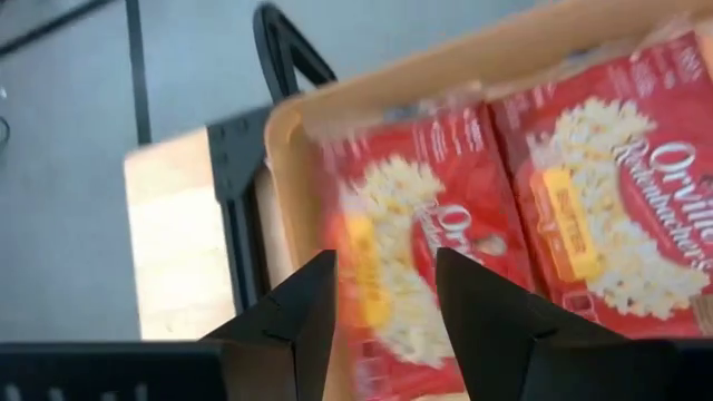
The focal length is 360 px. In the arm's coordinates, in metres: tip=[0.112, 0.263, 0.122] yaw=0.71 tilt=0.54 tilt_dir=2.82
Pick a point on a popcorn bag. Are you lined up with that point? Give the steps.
Popcorn bag: at (605, 131)
Where the gripper would land: (430, 256)
Error right in the image: about 0.094 m
Error up in the image: about 0.066 m
Image right, in the arm's axes = (cos(yaw), sin(yaw)) = (cos(0.71), sin(0.71)) = (0.758, 0.652)
Image up, in the arm's axes = (-sin(yaw), cos(yaw)) = (-0.652, 0.758)
Move = error right * image right + error up * image up = 0.094 * (0.758, 0.652) + 0.066 * (-0.652, 0.758) = (0.028, 0.111) m
Goal = tip + move = (0.112, 0.263) + (0.028, 0.111) = (0.140, 0.374) m
Distance to move = sqrt(0.028^2 + 0.111^2) = 0.114 m
Lined up (within 0.02 m)? 0.114 >= 0.02, so no
